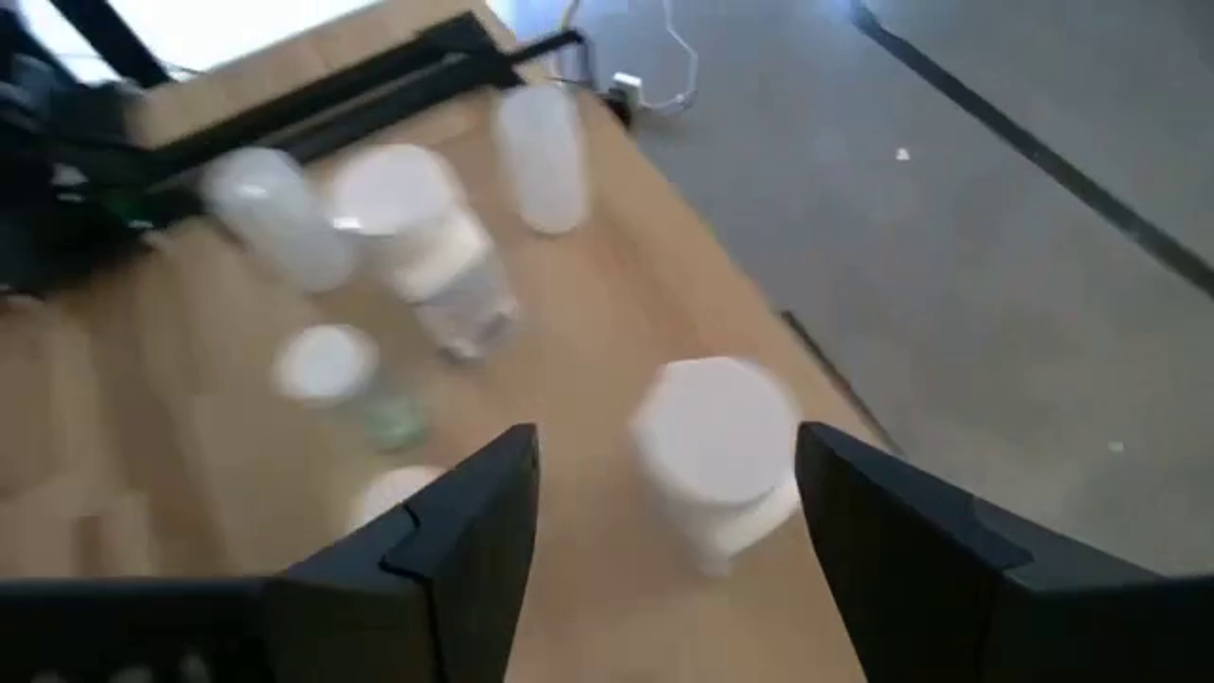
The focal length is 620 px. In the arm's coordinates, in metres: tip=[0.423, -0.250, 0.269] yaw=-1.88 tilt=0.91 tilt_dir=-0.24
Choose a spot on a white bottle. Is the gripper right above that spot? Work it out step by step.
White bottle: pixel (716, 456)
Going straight down, the gripper lands at: (677, 522)
Offset right in the image ≈ 0.009 m
Offset up in the image ≈ 0.013 m
Image right, in the arm's axes = (cos(yaw), sin(yaw)) = (cos(-1.88), sin(-1.88)) = (-0.304, -0.953)
Image up, in the arm's axes = (-sin(yaw), cos(yaw)) = (0.953, -0.304)
Move = offset right · image right + offset up · image up = 0.009 · (-0.304, -0.953) + 0.013 · (0.953, -0.304) = (0.010, -0.013) m
Goal = tip + move = (0.423, -0.250) + (0.010, -0.013) = (0.433, -0.263) m
Distance to move = √(0.010² + (-0.013)²) = 0.016 m
Lined up (within 0.02 m)? 0.016 < 0.02, so yes
